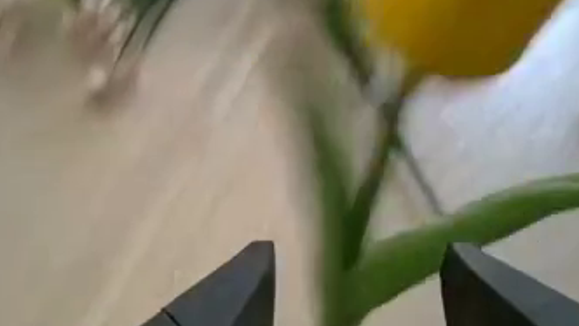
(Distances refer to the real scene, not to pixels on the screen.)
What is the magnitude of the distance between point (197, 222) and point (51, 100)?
0.135m

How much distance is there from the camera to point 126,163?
38.1 centimetres

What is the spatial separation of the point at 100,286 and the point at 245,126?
152 millimetres

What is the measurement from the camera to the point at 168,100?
0.413m

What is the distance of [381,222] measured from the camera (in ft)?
1.318

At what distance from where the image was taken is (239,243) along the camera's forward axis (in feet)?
1.214

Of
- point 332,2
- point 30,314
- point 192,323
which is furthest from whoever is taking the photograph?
point 332,2

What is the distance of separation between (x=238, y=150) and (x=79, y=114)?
113mm

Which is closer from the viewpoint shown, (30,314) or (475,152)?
(30,314)

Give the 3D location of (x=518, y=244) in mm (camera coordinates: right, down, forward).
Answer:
(170, 61, 416)

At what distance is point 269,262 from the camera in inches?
3.82

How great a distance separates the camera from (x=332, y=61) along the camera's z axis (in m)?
0.465

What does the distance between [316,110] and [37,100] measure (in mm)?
201

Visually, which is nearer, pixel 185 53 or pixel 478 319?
pixel 478 319

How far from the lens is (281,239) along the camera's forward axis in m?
0.378

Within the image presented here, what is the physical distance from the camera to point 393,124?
1.455ft

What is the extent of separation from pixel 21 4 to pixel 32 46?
3.6 centimetres

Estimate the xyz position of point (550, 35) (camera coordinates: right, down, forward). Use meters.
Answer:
(0.253, -0.123, 0.546)

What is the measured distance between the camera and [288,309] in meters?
0.354

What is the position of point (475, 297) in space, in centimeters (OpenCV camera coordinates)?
(2.8, 2.1, 8.6)

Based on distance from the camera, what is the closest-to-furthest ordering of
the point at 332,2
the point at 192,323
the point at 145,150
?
1. the point at 192,323
2. the point at 145,150
3. the point at 332,2

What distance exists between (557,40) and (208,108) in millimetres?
351

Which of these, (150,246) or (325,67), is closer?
(150,246)
